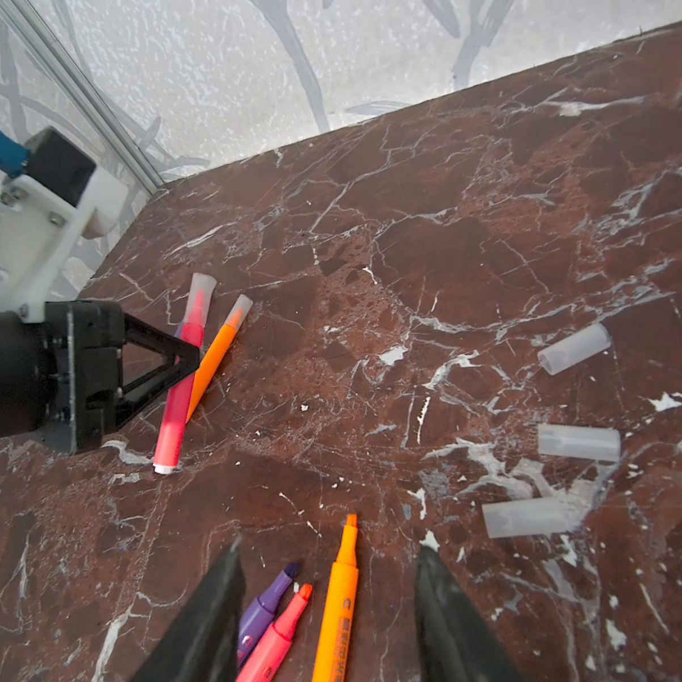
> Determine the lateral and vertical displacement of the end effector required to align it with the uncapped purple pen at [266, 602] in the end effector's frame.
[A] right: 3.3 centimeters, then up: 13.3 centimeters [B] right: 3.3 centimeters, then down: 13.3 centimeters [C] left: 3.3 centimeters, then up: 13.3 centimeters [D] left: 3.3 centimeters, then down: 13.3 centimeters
[D] left: 3.3 centimeters, then down: 13.3 centimeters
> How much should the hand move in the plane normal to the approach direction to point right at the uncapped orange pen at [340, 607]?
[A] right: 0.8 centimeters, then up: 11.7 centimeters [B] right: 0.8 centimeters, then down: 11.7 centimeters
[B] right: 0.8 centimeters, then down: 11.7 centimeters
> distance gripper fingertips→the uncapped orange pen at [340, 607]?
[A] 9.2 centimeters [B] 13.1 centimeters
[B] 13.1 centimeters
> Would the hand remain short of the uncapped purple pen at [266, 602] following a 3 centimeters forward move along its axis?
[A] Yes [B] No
[A] Yes
